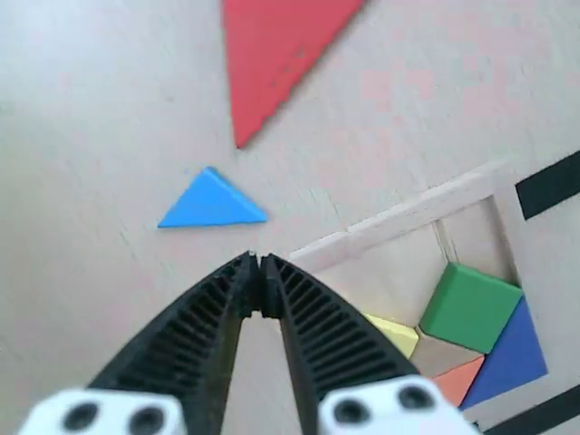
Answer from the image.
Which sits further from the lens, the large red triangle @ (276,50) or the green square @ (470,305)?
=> The green square
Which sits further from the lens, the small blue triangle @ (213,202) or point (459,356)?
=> Point (459,356)
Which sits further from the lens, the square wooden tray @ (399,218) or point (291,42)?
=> The square wooden tray @ (399,218)
